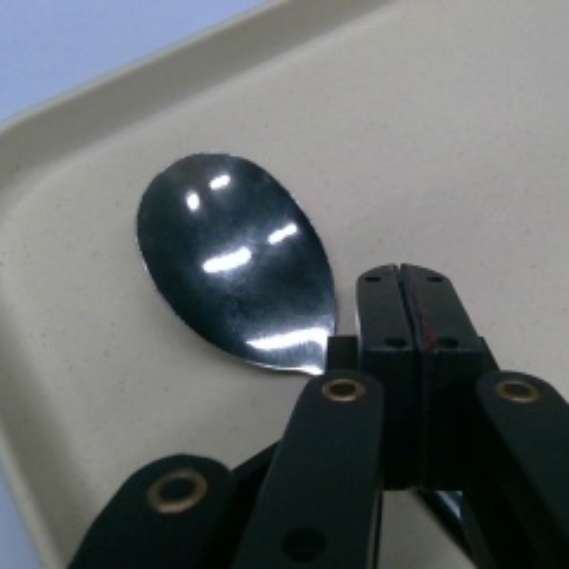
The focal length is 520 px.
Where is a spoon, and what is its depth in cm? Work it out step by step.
Position in the image: (238, 269)
Edges: (181, 316), (308, 221)
Span in the image = sqrt((308 - 181)^2 + (316 - 221)^2) = 159 px
True span: about 3.4 cm
Distance = focal length * true span / span in the image = 520 * 3.4 / 159 = 11.1 cm
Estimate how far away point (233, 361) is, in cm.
11.6
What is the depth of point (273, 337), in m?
0.113
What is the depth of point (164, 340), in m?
0.117
